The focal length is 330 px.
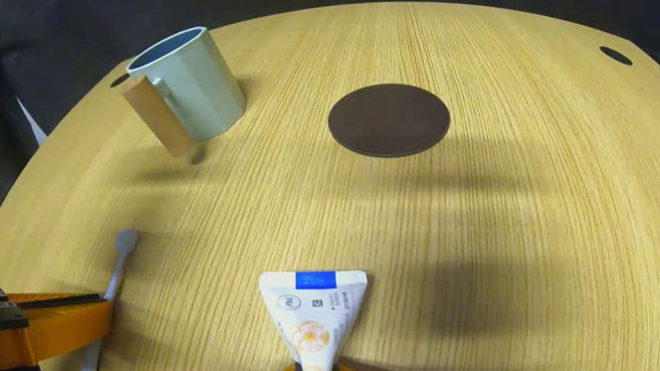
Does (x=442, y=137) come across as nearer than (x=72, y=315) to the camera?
No

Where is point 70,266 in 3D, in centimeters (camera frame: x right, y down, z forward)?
(-24.6, 7.5, 21.8)

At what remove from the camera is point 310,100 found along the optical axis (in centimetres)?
29.1

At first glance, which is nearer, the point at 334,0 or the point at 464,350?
the point at 464,350

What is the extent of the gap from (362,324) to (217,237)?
119 millimetres

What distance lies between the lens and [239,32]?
0.49m

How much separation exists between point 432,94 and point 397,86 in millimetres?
35

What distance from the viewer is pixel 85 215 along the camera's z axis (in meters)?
0.26

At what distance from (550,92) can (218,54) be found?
316mm

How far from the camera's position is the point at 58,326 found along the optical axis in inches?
4.65

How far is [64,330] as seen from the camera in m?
0.12

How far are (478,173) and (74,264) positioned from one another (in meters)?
0.35

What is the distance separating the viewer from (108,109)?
42.3 centimetres

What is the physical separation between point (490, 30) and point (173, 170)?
43.6 cm

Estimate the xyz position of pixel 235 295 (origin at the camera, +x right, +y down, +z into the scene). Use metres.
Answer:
(-0.057, 0.075, 0.175)

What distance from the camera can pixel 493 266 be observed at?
160 mm

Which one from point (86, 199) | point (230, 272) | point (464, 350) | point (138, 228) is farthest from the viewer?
point (86, 199)

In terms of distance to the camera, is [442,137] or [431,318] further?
[442,137]

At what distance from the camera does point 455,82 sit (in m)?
0.28

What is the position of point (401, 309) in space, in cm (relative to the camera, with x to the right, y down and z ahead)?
(3.9, 7.3, 15.4)

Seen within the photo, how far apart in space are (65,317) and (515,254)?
0.911 ft

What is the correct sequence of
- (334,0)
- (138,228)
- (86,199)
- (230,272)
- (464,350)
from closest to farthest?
(464,350) → (230,272) → (138,228) → (86,199) → (334,0)

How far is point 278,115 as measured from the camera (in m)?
0.28
